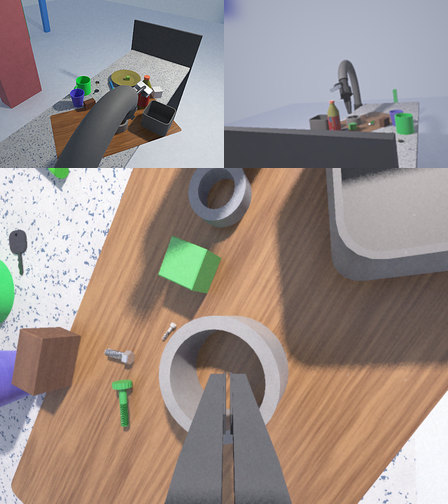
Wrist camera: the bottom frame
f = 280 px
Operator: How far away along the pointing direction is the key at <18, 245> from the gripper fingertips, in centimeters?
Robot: About 19.8 cm.
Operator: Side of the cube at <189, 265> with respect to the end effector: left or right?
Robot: Left, that's it.
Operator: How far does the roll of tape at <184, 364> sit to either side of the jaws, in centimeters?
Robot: It comes to 3.7 cm left.
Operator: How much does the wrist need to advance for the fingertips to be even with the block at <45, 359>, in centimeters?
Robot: Around 8.8 cm forward.
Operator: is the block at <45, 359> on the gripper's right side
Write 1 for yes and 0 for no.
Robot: 0
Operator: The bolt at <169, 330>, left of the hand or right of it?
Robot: Left, judging by the image.
